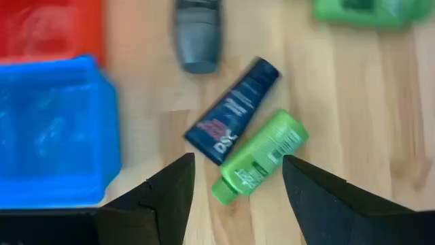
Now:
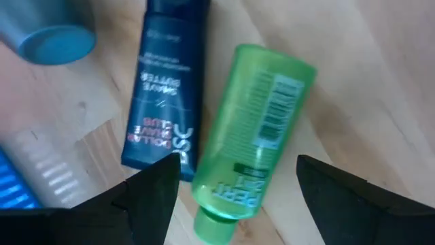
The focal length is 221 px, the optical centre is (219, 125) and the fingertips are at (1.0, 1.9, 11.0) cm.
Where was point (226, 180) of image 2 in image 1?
[246, 167]
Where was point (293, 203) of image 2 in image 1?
[268, 201]
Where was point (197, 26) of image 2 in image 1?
[264, 89]
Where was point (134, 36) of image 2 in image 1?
[228, 76]
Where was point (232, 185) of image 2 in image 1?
[247, 171]
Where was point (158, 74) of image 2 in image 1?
[236, 102]
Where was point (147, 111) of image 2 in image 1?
[217, 116]
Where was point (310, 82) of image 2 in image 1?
[304, 140]
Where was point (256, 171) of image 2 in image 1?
[262, 170]
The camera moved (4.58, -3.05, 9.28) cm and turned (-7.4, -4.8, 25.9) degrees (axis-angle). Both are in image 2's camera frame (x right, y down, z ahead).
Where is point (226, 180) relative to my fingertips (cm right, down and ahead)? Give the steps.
In image 1: (246, 167)
Lens distortion: small
Corrected for the turn = (246, 167) rotated by (7.4, 4.8, -25.9) degrees = (273, 119)
Shift in y = 119 − 180 = -61 px
Pixels from centre = 119 − 125 = -6 px
Depth = (focal length × move down − pixels from centre × move ahead) / shift = (221 × (-3.05) − (-6) × 9.28) / (-61) = (-674.05 − (-55.68)) / (-61) = -618.37 / (-61) = 10.1 cm
Right of the camera = (x − centre x) × depth / focal length = (226 − 219) × 10.1 / 221 = 0.3 cm
Down from the camera = (y − centre y) × depth / focal length = (180 − 125) × 10.1 / 221 = 2.5 cm
Offset = (right, down, depth) − fingertips = (0.3, 2.5, 10.1) − (1.0, 1.9, 11.0) = (-0.7, 0.6, -0.9) cm
Between the fingers? yes
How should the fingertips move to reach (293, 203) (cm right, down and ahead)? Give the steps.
In image 1: (268, 201)
Lens distortion: small
Corrected for the turn = (268, 201) rotated by (7.4, 4.8, -25.9) degrees = (308, 140)
Shift in y = 140 − 203 = -63 px
Pixels from centre = 140 − 125 = 15 px
Depth = (focal length × move down − pixels from centre × move ahead) / shift = (221 × (-3.05) − 15 × 9.28) / (-63) = (-674.05 − 139.2) / (-63) = -813.25 / (-63) = 12.9 cm
Right of the camera = (x − centre x) × depth / focal length = (293 − 219) × 12.9 / 221 = 4.3 cm
Down from the camera = (y − centre y) × depth / focal length = (203 − 125) × 12.9 / 221 = 4.6 cm
Offset = (right, down, depth) − fingertips = (4.3, 4.6, 12.9) − (1.0, 1.9, 11.0) = (3.3, 2.7, 1.9) cm
Between the fingers? no
